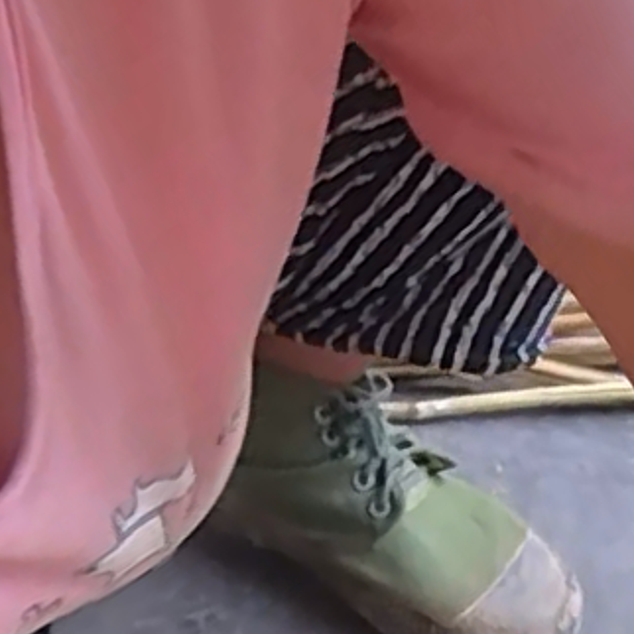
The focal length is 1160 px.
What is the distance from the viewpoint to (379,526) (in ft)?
1.747

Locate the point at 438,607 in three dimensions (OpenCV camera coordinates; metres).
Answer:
(0.055, 0.133, 0.523)

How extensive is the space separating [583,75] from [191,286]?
0.333ft

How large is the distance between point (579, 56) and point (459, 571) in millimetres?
369

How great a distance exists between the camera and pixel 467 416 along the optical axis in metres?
0.706

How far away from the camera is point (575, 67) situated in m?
0.203

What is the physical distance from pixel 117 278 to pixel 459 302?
0.229 metres

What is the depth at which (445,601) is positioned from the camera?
523 millimetres

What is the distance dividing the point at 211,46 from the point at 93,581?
0.534 feet

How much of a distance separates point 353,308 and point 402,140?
99mm

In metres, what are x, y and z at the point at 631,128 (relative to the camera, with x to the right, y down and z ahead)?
(0.056, -0.033, 0.207)

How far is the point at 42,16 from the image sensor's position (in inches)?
8.37

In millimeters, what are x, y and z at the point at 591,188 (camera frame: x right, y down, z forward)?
(53, -25, 224)

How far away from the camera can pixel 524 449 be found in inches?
27.05

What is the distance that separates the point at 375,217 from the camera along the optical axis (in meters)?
0.416

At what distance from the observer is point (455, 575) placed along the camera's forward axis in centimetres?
53.0

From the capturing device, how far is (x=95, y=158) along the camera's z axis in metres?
0.234
